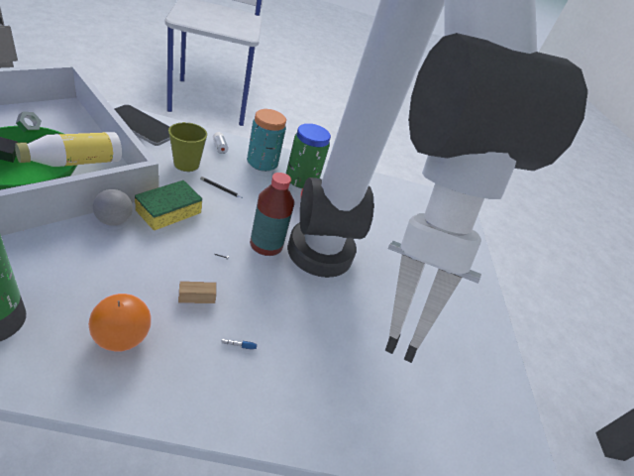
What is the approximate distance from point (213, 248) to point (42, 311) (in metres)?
0.27

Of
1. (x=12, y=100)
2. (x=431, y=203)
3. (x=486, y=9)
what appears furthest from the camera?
(x=12, y=100)

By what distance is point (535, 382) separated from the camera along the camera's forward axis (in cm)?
156.9

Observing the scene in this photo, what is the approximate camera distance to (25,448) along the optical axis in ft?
3.42

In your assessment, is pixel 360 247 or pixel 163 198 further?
pixel 360 247

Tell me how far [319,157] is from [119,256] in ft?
1.41

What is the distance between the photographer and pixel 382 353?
68.5 cm

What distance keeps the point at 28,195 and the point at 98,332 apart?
273 millimetres

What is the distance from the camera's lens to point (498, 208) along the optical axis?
94.17 inches

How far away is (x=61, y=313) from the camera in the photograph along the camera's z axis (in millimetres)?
603

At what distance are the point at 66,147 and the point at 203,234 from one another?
0.26m

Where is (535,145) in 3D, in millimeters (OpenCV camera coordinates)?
(174, -74, 344)

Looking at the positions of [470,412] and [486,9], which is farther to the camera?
[470,412]

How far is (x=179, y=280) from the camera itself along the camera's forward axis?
693 millimetres

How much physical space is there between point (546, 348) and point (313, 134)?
4.545 ft

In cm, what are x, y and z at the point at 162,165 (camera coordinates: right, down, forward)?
(-31.9, -15.1, 89.5)

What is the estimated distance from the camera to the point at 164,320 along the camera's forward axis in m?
0.63

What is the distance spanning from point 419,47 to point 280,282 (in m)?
0.42

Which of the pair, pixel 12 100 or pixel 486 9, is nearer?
pixel 486 9

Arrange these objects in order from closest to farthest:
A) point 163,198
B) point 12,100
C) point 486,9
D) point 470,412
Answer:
1. point 486,9
2. point 470,412
3. point 163,198
4. point 12,100

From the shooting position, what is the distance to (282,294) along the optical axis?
2.375ft

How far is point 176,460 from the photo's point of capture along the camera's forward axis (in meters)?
1.10

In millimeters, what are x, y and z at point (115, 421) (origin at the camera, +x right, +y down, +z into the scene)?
(-242, 220, 519)
